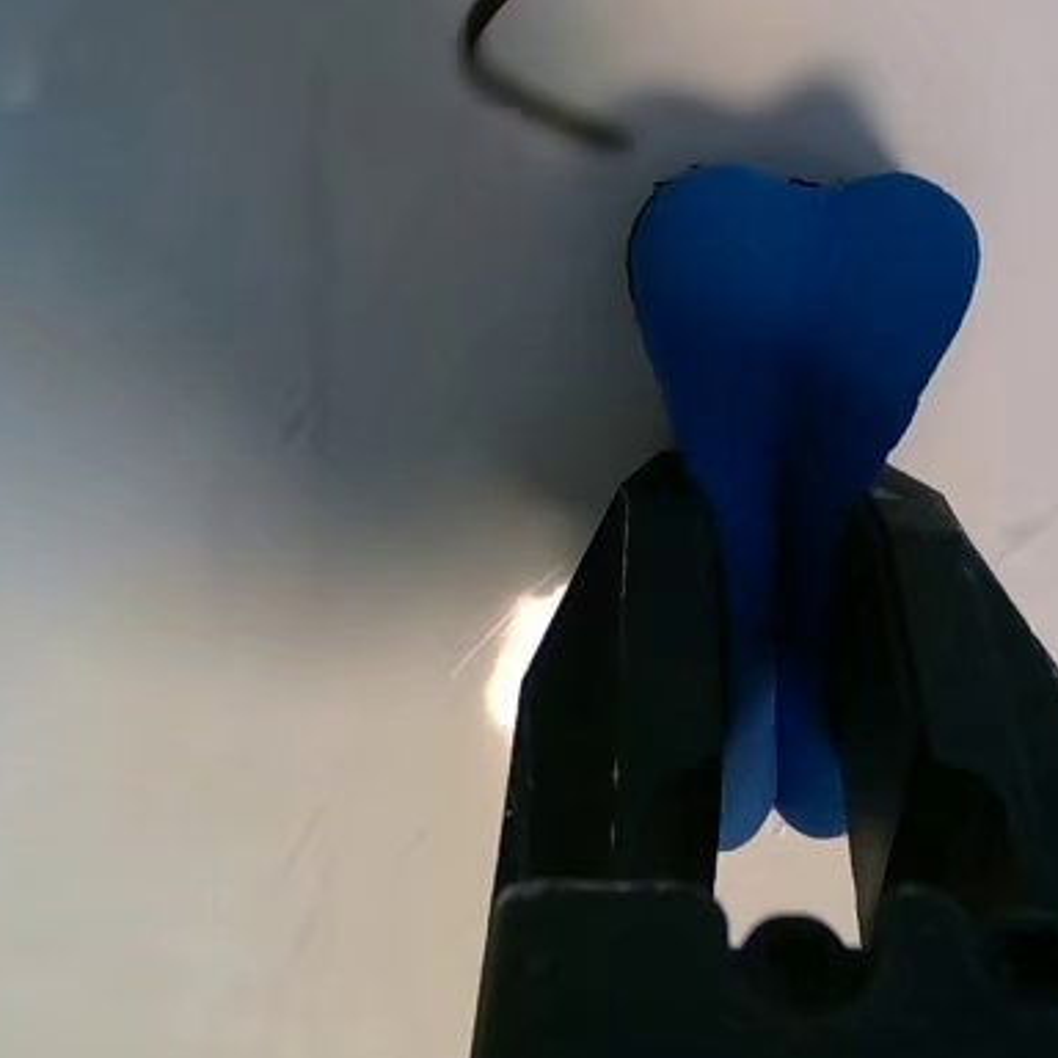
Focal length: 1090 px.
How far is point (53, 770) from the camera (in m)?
0.122
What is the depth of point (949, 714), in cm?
8.3
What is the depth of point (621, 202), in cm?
12.0
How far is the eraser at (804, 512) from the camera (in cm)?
11.6
